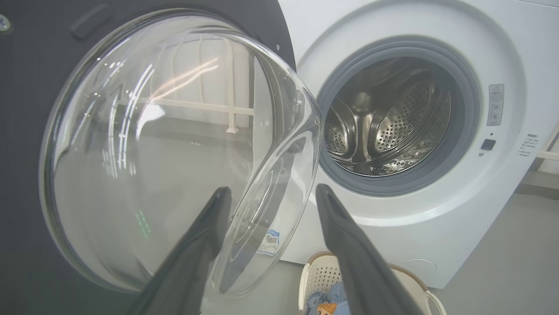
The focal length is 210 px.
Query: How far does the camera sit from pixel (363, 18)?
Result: 375 mm.
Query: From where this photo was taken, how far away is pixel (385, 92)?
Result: 743 mm.
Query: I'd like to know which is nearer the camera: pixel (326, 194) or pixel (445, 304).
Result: Pixel (326, 194).
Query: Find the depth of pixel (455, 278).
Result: 686 mm.
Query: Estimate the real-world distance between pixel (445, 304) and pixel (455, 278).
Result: 131 mm.
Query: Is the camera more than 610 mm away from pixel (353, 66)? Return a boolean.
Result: False
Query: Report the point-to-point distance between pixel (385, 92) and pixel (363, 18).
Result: 427 mm.
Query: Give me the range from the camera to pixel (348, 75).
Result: 421 mm.
